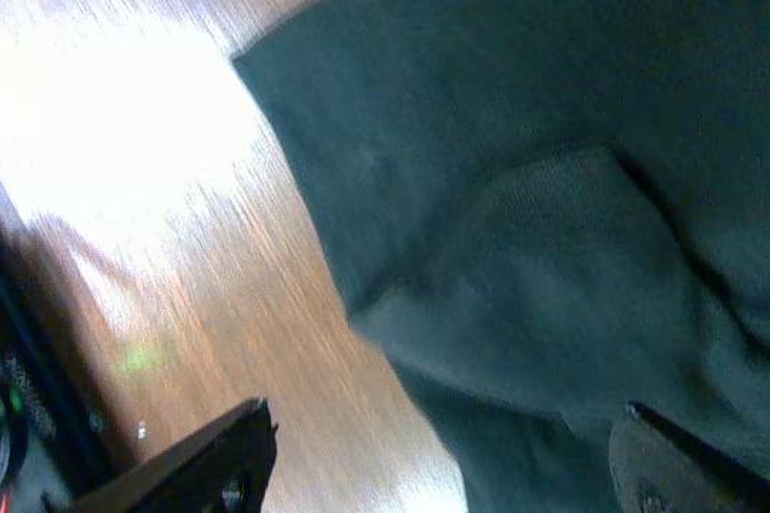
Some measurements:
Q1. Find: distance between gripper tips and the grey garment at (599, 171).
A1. The grey garment at (599, 171) is 0.118 meters away.

